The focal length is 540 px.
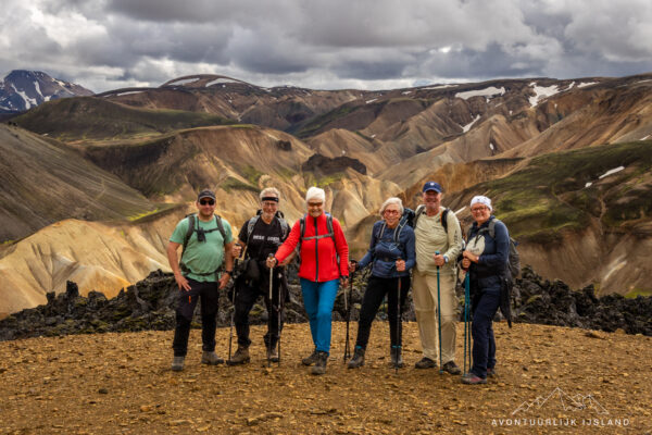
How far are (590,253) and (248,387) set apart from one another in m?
55.1

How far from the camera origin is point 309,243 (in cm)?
822

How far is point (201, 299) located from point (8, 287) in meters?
53.6

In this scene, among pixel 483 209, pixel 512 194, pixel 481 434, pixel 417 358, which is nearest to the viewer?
pixel 481 434

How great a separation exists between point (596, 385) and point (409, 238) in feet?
11.6

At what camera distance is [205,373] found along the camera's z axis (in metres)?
8.34

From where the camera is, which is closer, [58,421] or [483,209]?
[58,421]

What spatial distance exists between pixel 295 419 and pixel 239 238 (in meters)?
3.01

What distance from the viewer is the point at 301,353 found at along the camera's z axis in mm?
9914

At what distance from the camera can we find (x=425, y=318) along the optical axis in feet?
27.9

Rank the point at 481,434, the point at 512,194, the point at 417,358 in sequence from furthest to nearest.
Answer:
1. the point at 512,194
2. the point at 417,358
3. the point at 481,434

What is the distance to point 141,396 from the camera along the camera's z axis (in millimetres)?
7422

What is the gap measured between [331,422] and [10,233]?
81.0 metres

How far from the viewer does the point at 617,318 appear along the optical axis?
1655cm

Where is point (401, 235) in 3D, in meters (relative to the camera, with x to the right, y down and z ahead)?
(1.14, 0.27, 8.18)

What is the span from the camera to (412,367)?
884 cm

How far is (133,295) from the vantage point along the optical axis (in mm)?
16359

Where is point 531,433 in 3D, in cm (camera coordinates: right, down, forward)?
(241, 252, 632)

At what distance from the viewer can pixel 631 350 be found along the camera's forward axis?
10.5 m

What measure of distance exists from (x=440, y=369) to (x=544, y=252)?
50.7 metres

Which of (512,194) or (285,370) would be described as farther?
(512,194)

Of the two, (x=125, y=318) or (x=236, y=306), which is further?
(x=125, y=318)

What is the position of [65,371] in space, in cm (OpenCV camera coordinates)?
(-428, 253, 888)
